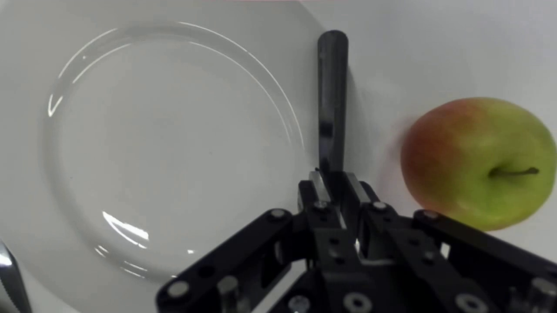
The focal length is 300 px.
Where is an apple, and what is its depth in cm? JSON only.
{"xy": [478, 154], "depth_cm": 13.9}
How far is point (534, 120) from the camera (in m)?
0.138
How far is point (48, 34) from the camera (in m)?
0.188
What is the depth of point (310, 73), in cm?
19.1
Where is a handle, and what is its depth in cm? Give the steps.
Position in the image: (333, 39)
Opposite edges: (333, 30), (333, 171)
Span in pixels = 171 - 30 = 141 px
Actual span ≈ 7.8 cm
Depth = focal length · actual span / span in pixels = 300 · 7.8 / 141 = 16.6 cm
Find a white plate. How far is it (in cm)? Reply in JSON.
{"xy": [159, 89], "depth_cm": 19.7}
